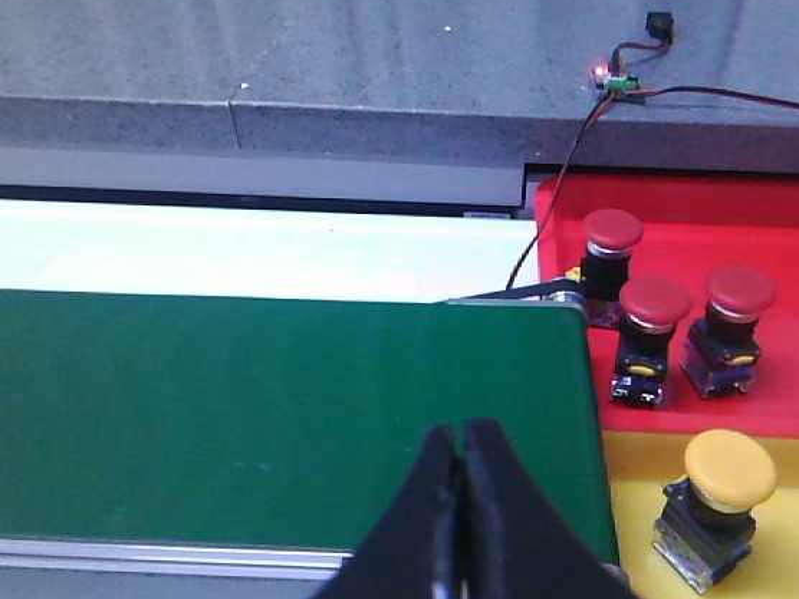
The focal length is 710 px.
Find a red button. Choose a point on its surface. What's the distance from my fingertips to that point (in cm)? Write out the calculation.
Where the fingertips would meet: at (473, 479), depth: about 11.7 cm
Red button: at (656, 300), depth: about 38.3 cm
Ahead = object depth - fingertip depth = 38.3 - 11.7 = 26.6 cm
Right of the fingertips: about 10.5 cm
Down from the fingertips: about -2.3 cm
Distance = sqrt(ahead^2 + right^2 + down^2) = sqrt(26.6^2 + 10.5^2 + (-2.3)^2) = 28.7 cm
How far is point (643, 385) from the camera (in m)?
0.41
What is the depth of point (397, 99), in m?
0.53
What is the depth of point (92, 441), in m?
0.32
